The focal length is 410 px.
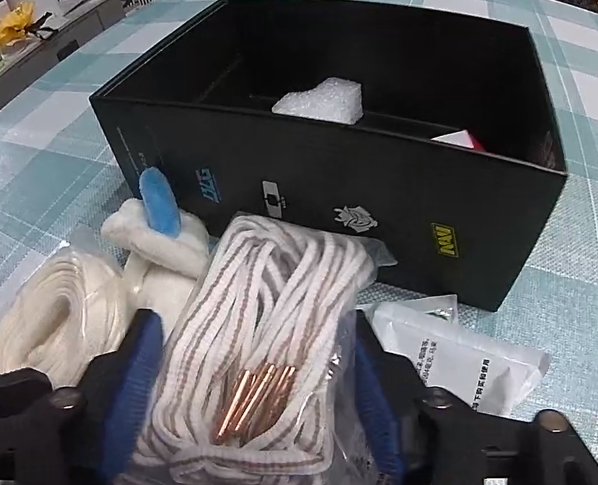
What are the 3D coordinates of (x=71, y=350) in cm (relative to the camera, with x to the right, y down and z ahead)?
(-7.6, 3.8, 12.1)

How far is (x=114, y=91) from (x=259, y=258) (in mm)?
99

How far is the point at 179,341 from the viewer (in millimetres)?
111

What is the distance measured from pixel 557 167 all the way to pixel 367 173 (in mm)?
61

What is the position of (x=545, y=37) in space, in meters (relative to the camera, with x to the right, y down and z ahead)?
(0.253, -0.195, 0.316)

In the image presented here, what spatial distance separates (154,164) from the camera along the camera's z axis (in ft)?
0.535

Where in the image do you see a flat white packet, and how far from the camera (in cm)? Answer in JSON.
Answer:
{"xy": [465, 358], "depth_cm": 11.3}

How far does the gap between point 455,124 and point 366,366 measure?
17.7cm

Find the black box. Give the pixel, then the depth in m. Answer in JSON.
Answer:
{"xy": [365, 185], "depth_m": 0.131}

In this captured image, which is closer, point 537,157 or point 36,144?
point 537,157

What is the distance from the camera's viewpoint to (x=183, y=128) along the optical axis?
0.140 metres

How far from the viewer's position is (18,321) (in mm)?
135

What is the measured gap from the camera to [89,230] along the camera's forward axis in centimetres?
19.9

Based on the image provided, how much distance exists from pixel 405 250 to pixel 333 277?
0.129 ft

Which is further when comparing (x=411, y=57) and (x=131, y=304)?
(x=411, y=57)

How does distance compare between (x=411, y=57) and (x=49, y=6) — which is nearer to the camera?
(x=411, y=57)

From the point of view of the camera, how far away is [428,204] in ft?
0.416

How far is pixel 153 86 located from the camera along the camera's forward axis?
0.176 meters

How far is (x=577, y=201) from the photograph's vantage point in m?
0.185
